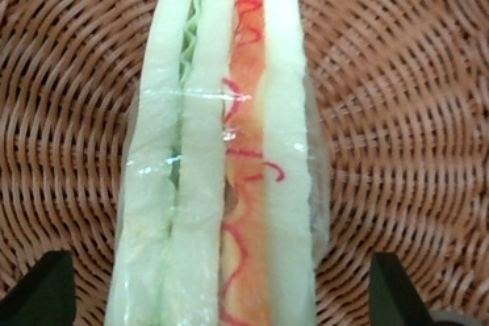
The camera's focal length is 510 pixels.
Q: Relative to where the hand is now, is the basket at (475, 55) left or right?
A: right
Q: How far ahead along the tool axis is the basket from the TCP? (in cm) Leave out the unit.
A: 5.7
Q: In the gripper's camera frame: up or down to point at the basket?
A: up
